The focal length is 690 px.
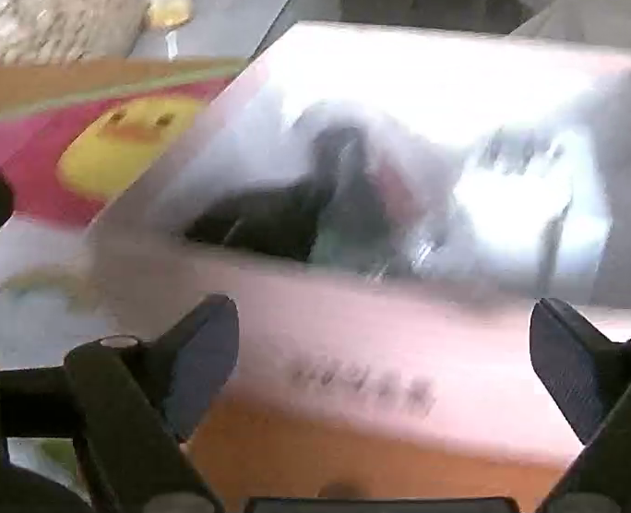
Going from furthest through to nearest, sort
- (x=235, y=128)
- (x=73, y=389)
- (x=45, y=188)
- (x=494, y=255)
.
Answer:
(x=45, y=188) → (x=235, y=128) → (x=494, y=255) → (x=73, y=389)

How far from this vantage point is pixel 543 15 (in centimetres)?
96.0

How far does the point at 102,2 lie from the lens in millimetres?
722

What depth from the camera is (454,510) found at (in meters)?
0.060

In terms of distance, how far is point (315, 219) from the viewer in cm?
26.3

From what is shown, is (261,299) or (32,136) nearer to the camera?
(261,299)

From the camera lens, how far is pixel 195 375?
11.3 cm

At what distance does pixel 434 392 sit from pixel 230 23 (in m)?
0.797

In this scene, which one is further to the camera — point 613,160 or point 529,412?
point 613,160

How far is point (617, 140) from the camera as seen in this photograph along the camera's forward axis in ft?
1.090

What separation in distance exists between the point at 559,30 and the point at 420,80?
27.38 inches

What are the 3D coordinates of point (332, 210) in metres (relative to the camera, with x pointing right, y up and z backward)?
(0.006, 0.017, -0.263)

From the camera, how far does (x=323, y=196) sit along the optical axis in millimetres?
269

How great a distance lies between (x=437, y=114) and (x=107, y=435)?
1.028 ft

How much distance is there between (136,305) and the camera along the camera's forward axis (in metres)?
0.239

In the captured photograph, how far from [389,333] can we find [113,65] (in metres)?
0.411

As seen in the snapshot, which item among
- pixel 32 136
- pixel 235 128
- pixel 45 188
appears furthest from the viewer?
pixel 32 136

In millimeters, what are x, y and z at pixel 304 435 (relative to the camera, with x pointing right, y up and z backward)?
(-5, -64, -240)

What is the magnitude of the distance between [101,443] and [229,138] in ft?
0.816

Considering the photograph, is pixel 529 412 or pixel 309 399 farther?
pixel 309 399

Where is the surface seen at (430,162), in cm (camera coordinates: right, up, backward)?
(4.5, 3.6, -26.5)

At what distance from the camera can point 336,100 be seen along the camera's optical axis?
37.1 centimetres

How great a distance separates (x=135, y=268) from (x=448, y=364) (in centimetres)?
10.7
